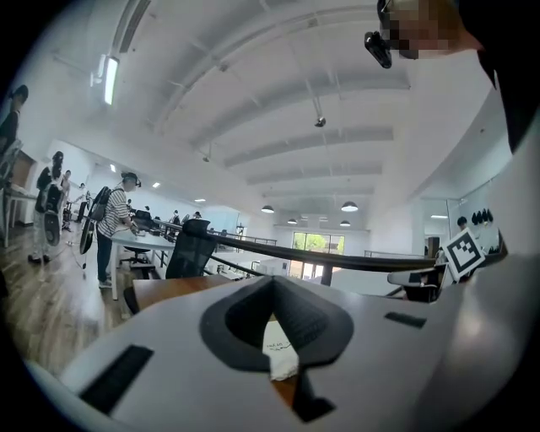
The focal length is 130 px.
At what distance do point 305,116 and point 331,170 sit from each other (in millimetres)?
2217

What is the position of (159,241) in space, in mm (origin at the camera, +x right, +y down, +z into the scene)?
(-1601, 378, 1456)

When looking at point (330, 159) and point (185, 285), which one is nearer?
point (185, 285)

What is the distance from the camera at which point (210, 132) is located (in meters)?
3.143

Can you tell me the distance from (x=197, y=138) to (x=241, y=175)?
2.439 m

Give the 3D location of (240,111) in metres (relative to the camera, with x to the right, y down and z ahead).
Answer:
(-0.731, -2.437, 2.465)

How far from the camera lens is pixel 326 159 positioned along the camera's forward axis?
3.791 m

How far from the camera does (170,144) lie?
10.247 feet

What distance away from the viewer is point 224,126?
2928 millimetres

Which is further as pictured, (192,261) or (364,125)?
(364,125)

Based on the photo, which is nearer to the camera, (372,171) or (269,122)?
(269,122)

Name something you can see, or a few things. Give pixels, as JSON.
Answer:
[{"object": "bag", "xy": [280, 342]}]

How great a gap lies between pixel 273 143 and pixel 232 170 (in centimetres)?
229.2

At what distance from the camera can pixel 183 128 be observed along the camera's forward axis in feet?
9.236

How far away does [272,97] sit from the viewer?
6.754 ft

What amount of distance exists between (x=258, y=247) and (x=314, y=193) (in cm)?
529.2

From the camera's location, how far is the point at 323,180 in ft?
15.776

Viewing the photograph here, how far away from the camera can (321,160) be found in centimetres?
394.0
